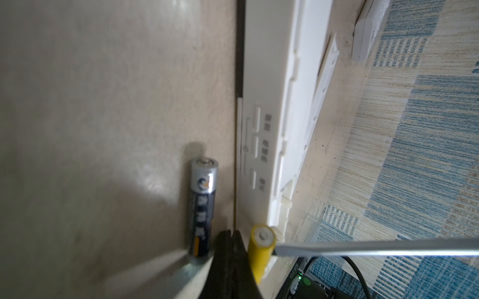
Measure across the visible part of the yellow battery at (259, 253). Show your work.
Actual size ≈ 1.0 cm
Opposite edges: (248, 249), (270, 258)
Size in the image = √((270 - 248)² + (258 - 249)²) = 24 px
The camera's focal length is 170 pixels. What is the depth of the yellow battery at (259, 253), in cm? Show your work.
Distance = focal length · actual size / size in the image = 170 · 1.0 / 24 = 7.1 cm
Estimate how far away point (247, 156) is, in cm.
7.8
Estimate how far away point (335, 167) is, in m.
0.462
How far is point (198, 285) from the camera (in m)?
0.092
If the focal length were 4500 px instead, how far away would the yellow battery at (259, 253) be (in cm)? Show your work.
Distance = focal length · actual size / size in the image = 4500 · 1.0 / 24 = 187.5 cm
